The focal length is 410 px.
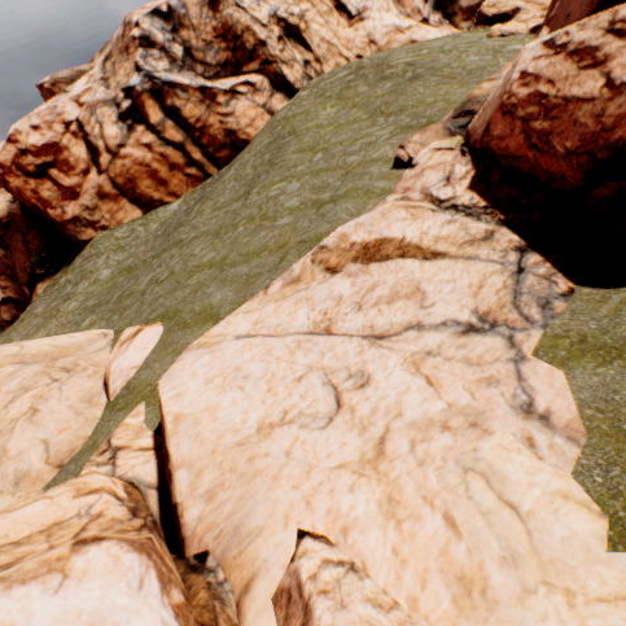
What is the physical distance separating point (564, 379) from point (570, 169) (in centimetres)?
455

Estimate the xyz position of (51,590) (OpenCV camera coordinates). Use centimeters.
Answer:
(-247, 260, 412)

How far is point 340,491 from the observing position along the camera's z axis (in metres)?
6.00

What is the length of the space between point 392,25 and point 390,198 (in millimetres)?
37139

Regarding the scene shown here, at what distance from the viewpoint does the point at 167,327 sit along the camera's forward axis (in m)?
13.7

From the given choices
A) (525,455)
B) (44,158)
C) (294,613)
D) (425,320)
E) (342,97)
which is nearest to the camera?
(294,613)

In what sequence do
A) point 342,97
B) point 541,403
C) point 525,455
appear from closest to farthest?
point 525,455
point 541,403
point 342,97

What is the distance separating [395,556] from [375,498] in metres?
0.80

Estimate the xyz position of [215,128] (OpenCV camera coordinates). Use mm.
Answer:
(-7590, -14429, 31478)

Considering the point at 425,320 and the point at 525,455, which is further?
the point at 425,320

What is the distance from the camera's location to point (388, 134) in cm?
1898

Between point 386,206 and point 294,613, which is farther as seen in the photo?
point 386,206

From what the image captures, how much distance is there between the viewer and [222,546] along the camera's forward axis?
18.8ft

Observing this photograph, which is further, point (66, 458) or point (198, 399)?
point (66, 458)

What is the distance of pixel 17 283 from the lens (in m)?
40.9

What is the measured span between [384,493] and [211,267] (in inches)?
474

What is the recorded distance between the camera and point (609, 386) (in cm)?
655

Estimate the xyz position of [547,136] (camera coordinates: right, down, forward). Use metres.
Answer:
(5.02, -3.79, 8.61)

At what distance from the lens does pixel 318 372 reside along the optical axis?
26.6 ft

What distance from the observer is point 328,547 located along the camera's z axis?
17.2ft

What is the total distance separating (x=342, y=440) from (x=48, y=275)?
135ft

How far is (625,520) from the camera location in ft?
17.1

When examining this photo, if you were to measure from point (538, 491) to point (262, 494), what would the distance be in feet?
12.2
